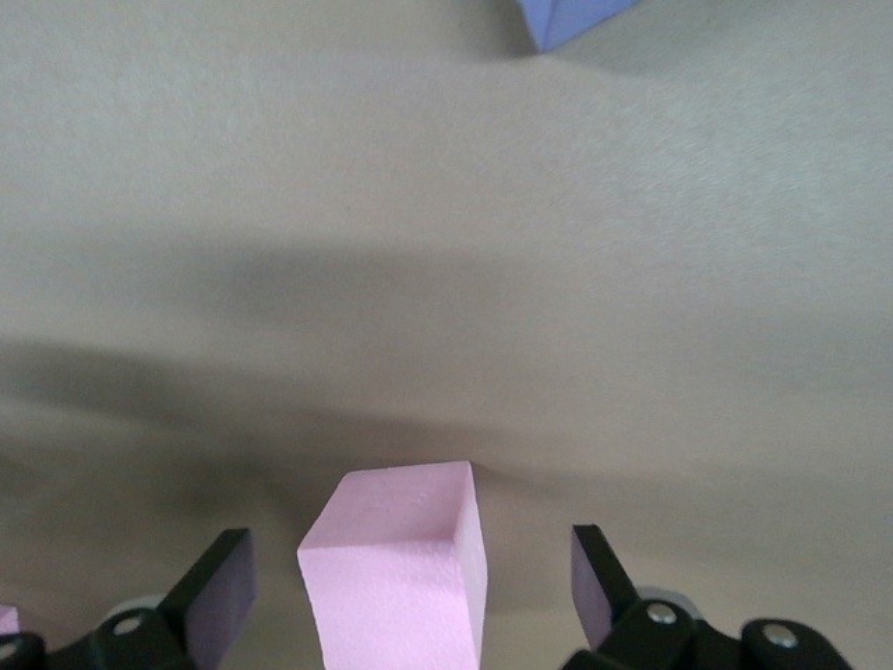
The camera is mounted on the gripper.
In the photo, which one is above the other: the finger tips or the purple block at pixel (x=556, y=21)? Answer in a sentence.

In the photo, the purple block at pixel (x=556, y=21) is above the finger tips.

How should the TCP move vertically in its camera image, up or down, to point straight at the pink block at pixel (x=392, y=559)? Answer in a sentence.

Shift down.

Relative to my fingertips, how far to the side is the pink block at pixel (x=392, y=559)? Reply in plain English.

For the pink block at pixel (x=392, y=559): 0.008 metres to the left.

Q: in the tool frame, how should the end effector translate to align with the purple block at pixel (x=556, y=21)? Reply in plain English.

0.046 metres to the right and 0.160 metres up in the tool frame.

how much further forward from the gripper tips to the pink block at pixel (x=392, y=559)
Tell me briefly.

Approximately 0.017 metres.

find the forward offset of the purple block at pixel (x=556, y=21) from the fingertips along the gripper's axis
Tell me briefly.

0.029 metres more.

